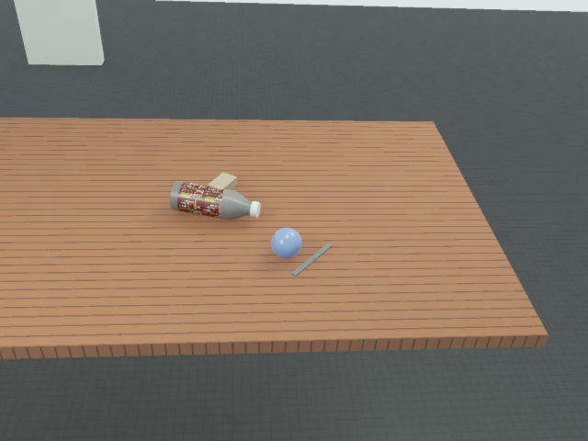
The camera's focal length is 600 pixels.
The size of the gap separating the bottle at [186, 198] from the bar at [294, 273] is 14 centimetres.
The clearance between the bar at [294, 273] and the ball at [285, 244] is 2 centimetres.
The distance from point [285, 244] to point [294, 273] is 5 centimetres.
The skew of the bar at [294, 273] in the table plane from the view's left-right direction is 52 deg.
